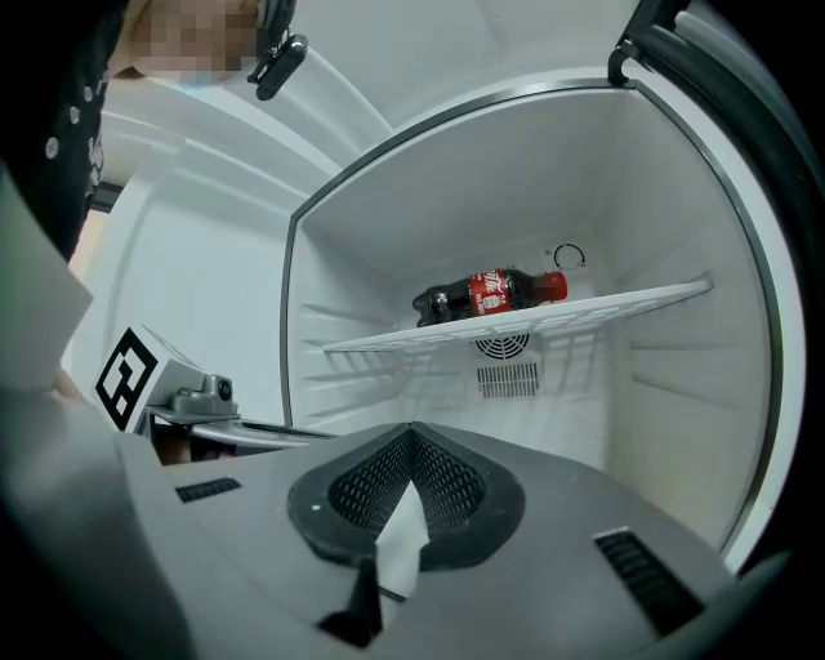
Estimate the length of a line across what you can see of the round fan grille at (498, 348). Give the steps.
Physical size ≈ 6.4 cm
Opposite edges: (480, 351), (525, 345)
Size in pixels = √((525 − 480)² + (351 − 345)²) = 45 px
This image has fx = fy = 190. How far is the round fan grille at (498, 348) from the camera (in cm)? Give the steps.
Depth = focal length × physical size ÷ size in pixels = 190 × 6.4 ÷ 45 = 27.0 cm
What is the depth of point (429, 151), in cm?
13.4
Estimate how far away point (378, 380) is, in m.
0.286
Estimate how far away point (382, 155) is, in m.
0.141
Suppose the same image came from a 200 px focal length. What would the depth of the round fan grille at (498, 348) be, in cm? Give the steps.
Depth = focal length × physical size ÷ size in pixels = 200 × 6.4 ÷ 45 = 28.4 cm
